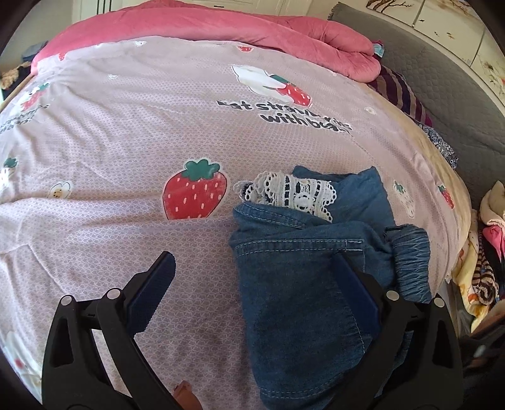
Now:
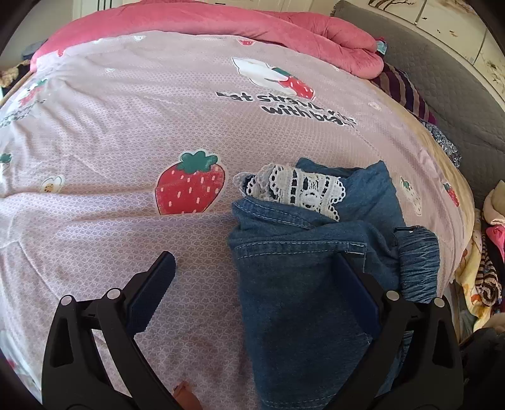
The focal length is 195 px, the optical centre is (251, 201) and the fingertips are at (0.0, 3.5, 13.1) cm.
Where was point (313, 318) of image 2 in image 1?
[307, 311]
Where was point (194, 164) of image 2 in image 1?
[198, 172]
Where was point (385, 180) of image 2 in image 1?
[376, 185]
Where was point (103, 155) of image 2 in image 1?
[110, 162]
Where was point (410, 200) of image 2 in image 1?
[403, 203]
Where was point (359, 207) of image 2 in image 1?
[350, 210]
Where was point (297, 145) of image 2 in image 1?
[294, 153]
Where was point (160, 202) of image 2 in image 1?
[167, 208]
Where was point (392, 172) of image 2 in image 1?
[385, 176]
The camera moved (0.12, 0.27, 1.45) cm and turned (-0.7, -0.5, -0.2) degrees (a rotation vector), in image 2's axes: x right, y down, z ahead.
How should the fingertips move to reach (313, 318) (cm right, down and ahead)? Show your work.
Same point in image 1: (307, 311)
Lens distortion: too large to triangulate
Depth by eye ~ 8.5 cm
Right of the camera ~ 3.2 cm
Down from the camera ~ 6.2 cm
From the fingertips = (right, down, depth) - fingertips = (3.2, 6.2, 8.5) - (0.0, 3.5, 13.1) = (3.2, 2.7, -4.6) cm
Between the fingers? no
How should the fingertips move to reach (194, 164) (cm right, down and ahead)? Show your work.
Same point in image 1: (198, 172)
Lens distortion: small
With the camera's turn undone = (198, 172) rotated by (0.7, 0.5, 0.2) degrees = (200, 169)
Parallax in x = 200 - 194 = 6 px, too small to triangulate
Depth by eye ~ 16.3 cm
Right of the camera ~ -5.0 cm
Down from the camera ~ -3.2 cm
From the fingertips = (right, down, depth) - fingertips = (-5.0, -3.2, 16.3) - (0.0, 3.5, 13.1) = (-5.0, -6.7, 3.2) cm
Between the fingers? no
